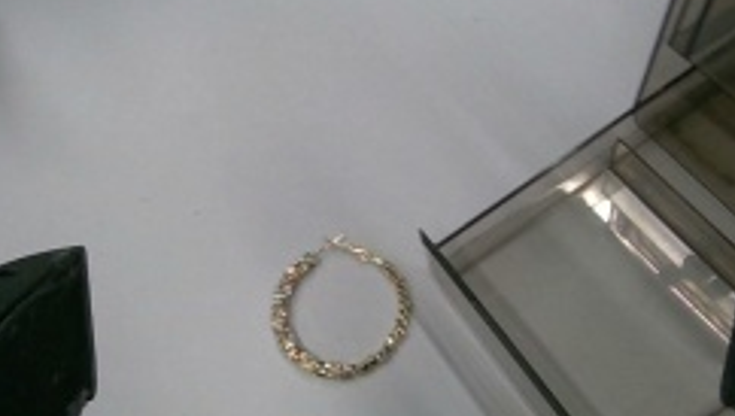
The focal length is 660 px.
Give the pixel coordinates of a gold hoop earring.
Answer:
(341, 308)

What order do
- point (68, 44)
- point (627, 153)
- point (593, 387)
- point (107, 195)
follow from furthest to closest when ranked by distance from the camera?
point (68, 44)
point (107, 195)
point (627, 153)
point (593, 387)

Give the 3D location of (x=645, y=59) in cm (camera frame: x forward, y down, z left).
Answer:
(23.1, -5.1, -9.5)

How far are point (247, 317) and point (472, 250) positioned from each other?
7.5cm

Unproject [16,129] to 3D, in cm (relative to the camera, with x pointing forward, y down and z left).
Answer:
(26.6, -3.3, 14.5)

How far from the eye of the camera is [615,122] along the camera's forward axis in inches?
8.61

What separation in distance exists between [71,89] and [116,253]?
0.277 ft

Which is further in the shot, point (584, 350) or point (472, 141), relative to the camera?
point (472, 141)

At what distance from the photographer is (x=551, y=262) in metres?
0.20

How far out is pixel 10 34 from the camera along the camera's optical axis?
293 mm

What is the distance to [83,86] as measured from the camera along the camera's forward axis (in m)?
0.27

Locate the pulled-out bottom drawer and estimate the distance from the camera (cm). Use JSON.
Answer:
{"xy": [590, 356], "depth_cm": 18.9}

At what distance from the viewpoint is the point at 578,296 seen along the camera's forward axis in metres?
0.20

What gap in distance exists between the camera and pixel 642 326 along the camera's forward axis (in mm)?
191

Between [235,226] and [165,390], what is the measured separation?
59mm

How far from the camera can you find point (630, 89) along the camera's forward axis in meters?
0.23

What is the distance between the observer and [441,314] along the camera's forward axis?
20.2 cm

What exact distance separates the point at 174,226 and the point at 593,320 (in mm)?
142
